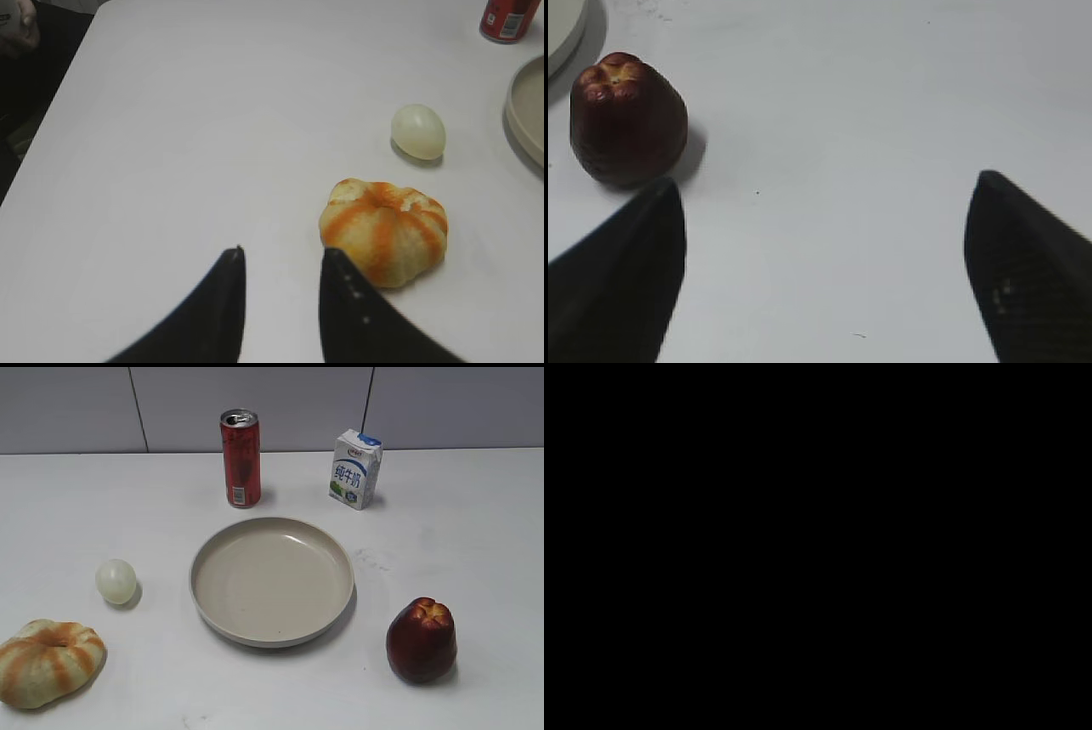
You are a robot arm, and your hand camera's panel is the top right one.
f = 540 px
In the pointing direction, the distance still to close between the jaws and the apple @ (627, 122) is 19 cm.
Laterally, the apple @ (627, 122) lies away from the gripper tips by 11 cm to the left.
